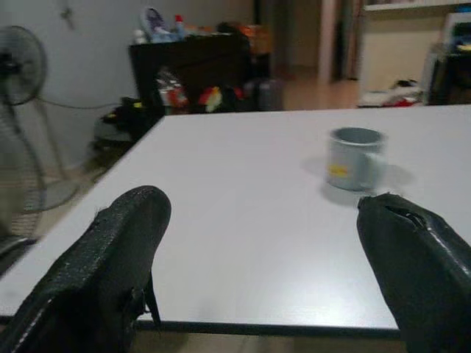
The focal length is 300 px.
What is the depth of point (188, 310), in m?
0.284
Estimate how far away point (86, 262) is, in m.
0.061
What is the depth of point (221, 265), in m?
0.333
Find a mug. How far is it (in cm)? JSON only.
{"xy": [355, 158], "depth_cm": 39.4}
